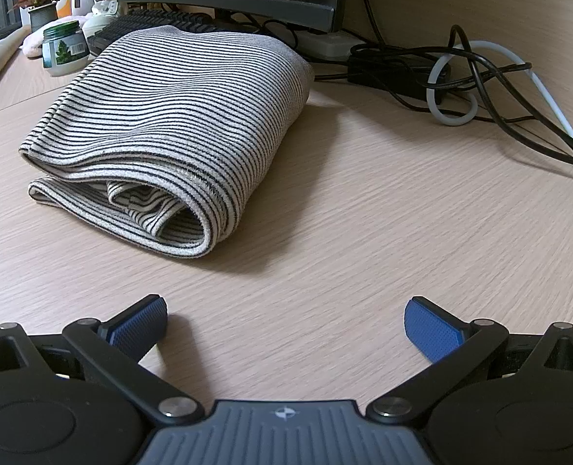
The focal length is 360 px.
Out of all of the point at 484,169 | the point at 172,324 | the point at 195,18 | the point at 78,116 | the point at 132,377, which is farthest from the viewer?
the point at 195,18

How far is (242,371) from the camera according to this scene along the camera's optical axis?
0.452 ft

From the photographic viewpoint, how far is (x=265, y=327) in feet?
0.505

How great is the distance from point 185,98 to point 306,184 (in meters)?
0.092

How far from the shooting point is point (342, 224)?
0.672ft

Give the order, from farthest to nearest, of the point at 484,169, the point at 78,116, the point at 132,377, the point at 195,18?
the point at 195,18
the point at 484,169
the point at 78,116
the point at 132,377

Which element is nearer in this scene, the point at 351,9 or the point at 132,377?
the point at 132,377

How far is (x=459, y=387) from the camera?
0.209 feet

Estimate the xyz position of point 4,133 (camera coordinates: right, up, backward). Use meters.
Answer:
(-0.323, 0.110, -0.322)

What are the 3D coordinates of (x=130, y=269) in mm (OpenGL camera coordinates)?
(-80, -20, -177)

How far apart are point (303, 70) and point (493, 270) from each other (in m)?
0.197

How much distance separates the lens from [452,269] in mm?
178

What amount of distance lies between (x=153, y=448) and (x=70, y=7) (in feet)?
4.922

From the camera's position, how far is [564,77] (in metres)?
0.244

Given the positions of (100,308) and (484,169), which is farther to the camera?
(484,169)

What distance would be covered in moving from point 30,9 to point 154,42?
3.343ft

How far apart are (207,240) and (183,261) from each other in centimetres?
2.8

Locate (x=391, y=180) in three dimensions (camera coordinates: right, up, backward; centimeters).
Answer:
(7.0, 3.5, -23.8)

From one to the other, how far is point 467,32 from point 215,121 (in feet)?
0.992

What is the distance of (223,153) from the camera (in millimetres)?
171

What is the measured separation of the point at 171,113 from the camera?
0.185m

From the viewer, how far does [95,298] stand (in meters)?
0.162

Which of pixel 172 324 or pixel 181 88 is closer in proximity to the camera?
pixel 172 324
